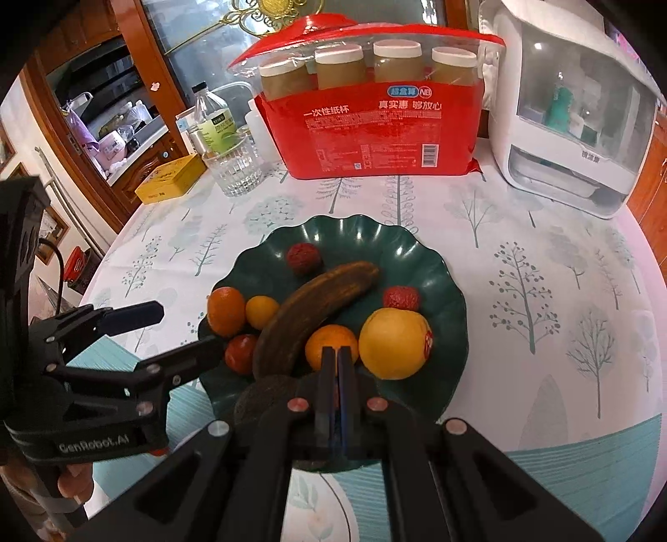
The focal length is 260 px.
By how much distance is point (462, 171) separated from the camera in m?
0.307

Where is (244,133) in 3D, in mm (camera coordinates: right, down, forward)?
(-172, -291, 399)

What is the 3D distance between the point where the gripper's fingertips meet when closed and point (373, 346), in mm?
46

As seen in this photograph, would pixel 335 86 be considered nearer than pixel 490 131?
Yes

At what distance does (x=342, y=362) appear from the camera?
4.19 inches

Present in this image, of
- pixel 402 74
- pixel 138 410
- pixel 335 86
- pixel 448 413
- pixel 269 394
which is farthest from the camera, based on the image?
pixel 335 86

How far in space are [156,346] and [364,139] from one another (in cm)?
36.9

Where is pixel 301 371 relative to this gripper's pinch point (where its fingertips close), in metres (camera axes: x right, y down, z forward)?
(-0.028, 0.033, 0.072)

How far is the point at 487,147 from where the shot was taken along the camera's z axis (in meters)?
0.348

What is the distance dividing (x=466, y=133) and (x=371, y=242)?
0.198 metres

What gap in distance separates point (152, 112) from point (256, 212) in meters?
1.622

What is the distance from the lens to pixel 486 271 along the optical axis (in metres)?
0.228

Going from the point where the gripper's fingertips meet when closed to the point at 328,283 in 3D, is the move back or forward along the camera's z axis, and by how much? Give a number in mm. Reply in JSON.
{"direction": "forward", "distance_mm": 80}

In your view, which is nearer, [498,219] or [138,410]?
[138,410]

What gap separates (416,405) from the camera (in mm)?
166

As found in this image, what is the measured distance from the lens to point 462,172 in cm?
31.0

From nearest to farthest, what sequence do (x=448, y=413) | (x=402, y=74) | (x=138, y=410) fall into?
(x=138, y=410), (x=448, y=413), (x=402, y=74)

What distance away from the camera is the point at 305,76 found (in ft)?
0.724

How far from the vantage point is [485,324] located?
20.1 cm

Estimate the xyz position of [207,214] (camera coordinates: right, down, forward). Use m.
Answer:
(-0.211, -0.121, 0.375)

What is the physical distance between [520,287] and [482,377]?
104mm

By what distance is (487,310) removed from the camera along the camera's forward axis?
0.680 feet

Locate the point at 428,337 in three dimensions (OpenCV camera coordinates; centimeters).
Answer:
(6.4, 3.5, 16.3)

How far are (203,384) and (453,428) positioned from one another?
204 millimetres

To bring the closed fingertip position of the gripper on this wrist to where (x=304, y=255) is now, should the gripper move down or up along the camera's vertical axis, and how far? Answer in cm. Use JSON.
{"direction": "up", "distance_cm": 6.7}

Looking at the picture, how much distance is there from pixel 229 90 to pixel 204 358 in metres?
0.473

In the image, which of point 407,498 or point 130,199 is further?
point 130,199
